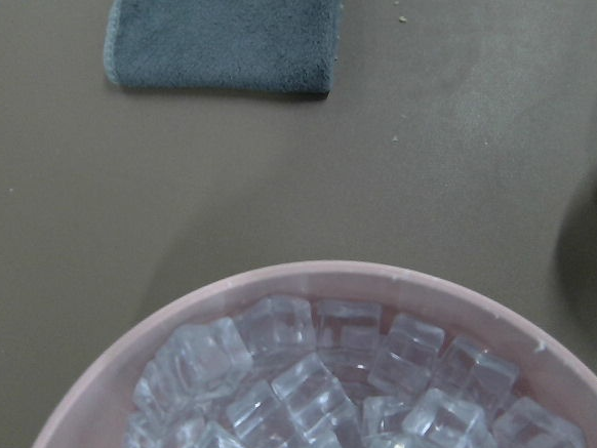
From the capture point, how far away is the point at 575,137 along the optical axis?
24.5 cm

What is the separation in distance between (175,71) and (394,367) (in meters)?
0.185

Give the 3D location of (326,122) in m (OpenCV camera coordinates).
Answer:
(0.015, -0.055, 0.256)

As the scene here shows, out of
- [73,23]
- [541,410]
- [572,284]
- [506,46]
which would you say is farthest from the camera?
[73,23]

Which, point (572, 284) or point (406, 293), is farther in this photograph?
point (572, 284)

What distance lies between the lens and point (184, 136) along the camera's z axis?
0.855 feet

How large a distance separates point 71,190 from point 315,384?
0.172 meters

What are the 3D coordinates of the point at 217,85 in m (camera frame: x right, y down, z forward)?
(-0.043, -0.075, 0.257)

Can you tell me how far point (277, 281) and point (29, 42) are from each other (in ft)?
0.703

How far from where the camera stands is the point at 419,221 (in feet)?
0.800

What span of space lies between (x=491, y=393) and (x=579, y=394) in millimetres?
37

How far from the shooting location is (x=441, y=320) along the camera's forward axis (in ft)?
0.626

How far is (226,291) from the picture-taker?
0.188m

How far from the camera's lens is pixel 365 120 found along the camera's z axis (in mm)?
255

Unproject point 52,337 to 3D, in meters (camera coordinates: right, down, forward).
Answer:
(-0.129, 0.060, 0.248)

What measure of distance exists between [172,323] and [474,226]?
0.154m

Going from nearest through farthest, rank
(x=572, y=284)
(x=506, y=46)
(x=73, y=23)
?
1. (x=572, y=284)
2. (x=506, y=46)
3. (x=73, y=23)

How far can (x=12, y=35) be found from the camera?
279mm

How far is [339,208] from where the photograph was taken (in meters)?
0.248

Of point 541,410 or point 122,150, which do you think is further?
point 122,150

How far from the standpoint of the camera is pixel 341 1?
0.869ft

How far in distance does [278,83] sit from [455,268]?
13.2cm

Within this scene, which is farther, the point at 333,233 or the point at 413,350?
the point at 333,233
